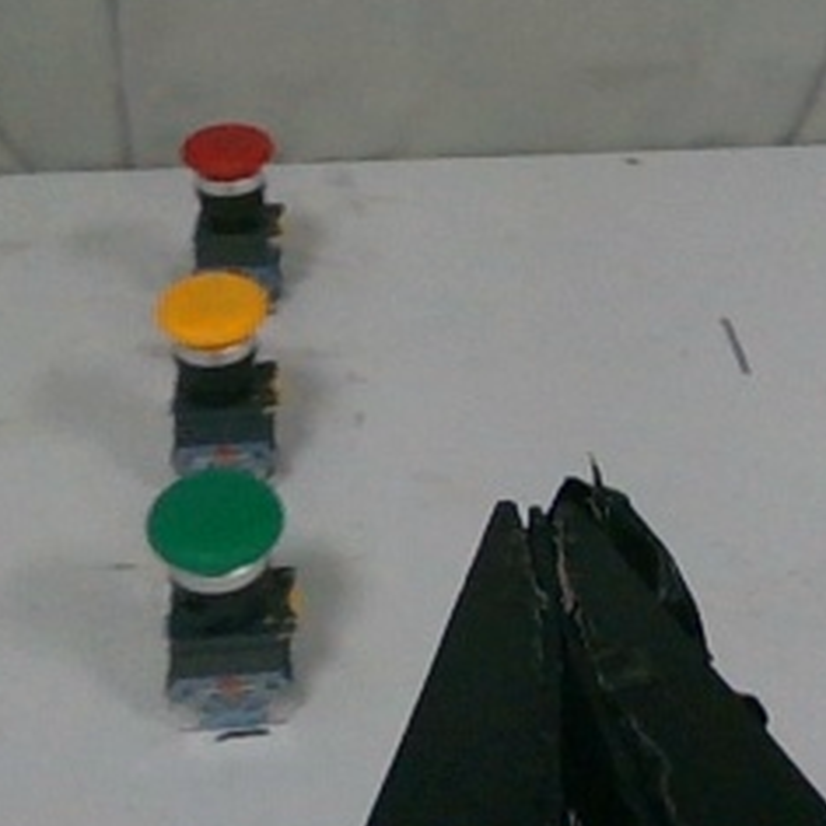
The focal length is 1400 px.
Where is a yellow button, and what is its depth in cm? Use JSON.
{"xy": [208, 313], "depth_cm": 46.8}
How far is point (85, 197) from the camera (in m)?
0.682
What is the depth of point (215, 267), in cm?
58.2
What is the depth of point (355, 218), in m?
0.661
